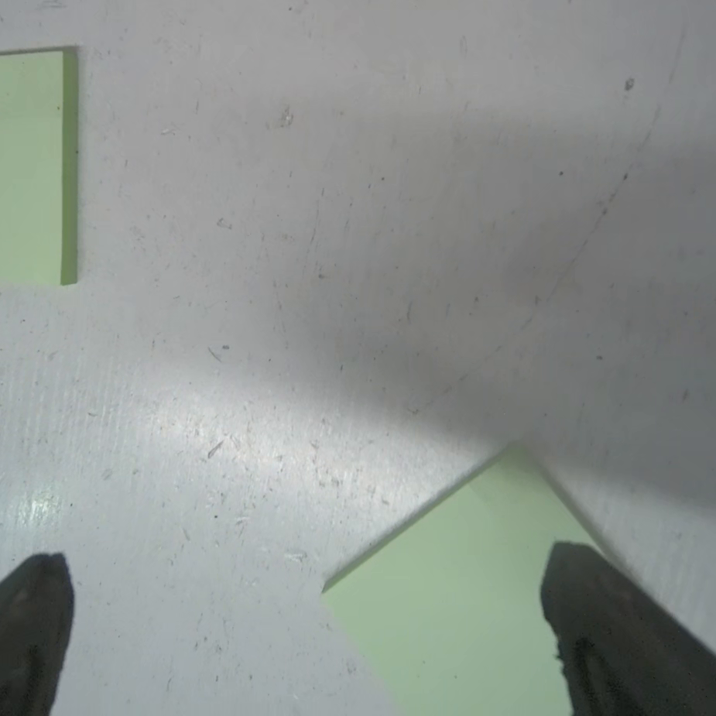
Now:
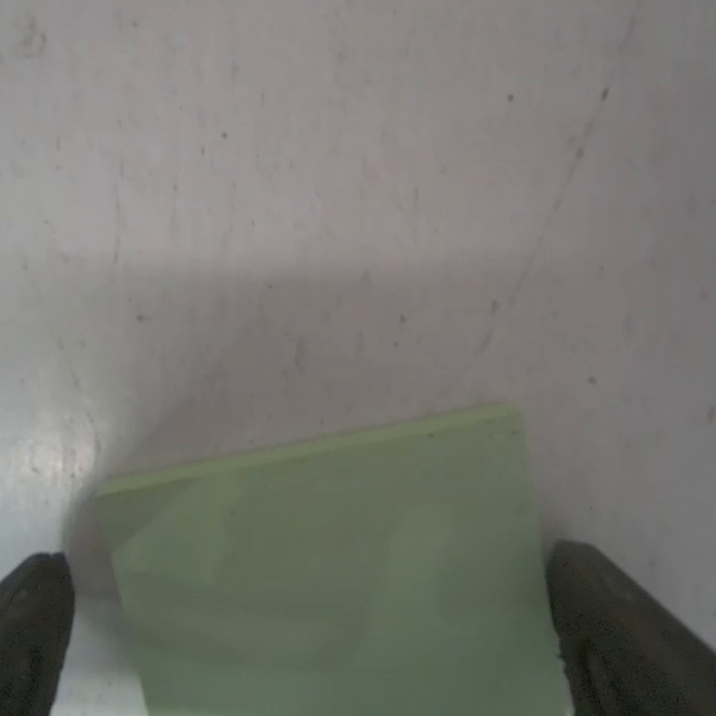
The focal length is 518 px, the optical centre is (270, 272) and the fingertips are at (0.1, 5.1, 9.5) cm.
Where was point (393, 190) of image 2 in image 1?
[479, 220]
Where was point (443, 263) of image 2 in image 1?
[504, 268]
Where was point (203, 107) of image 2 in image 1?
[373, 162]
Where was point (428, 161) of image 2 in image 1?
[503, 206]
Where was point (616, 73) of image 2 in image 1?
[634, 164]
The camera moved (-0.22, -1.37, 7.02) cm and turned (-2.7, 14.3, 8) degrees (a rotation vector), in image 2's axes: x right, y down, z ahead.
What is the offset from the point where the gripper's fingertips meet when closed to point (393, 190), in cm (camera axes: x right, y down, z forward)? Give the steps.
Same point in image 1: (479, 220)
Lens distortion: small
Without the rotation = (479, 220) rotated by (2.7, -14.3, -8) degrees = (331, 181)
Disparity in x = 331 - 393 = -62 px
Pixels from centre = 331 - 270 = 61 px
Depth = (focal length * move right - pixels from centre * move ahead) / disparity = (518 * (-0.22) - 61 * 7.02) / (-62) = (-113.96 - 428.22) / (-62) = -542.18 / (-62) = 8.7 cm
Right of the camera = (x - centre x) * depth / focal length = (393 - 270) * 8.7 / 518 = 2.1 cm
Down from the camera = (y - centre y) * depth / focal length = (190 - 272) * 8.7 / 518 = -1.4 cm
From the fingertips = (right, down, depth) - fingertips = (2.1, -1.4, 8.7) - (0.1, 5.1, 9.5) = (2.0, -6.5, -0.8) cm
Between the fingers? no
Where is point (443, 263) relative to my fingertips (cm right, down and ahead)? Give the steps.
Same point in image 1: (504, 268)
Lens distortion: small
Without the rotation = (504, 268) rotated by (2.7, -14.3, -8) degrees = (358, 223)
Disparity in x = 358 - 443 = -85 px
Pixels from centre = 358 - 270 = 88 px
Depth = (focal length * move right - pixels from centre * move ahead) / disparity = (518 * (-0.22) - 88 * 7.02) / (-85) = (-113.96 - 617.76) / (-85) = -731.72 / (-85) = 8.6 cm
Right of the camera = (x - centre x) * depth / focal length = (443 - 270) * 8.6 / 518 = 2.9 cm
Down from the camera = (y - centre y) * depth / focal length = (263 - 272) * 8.6 / 518 = -0.1 cm
From the fingertips = (right, down, depth) - fingertips = (2.9, -0.1, 8.6) - (0.1, 5.1, 9.5) = (2.8, -5.2, -0.9) cm
Between the fingers? no
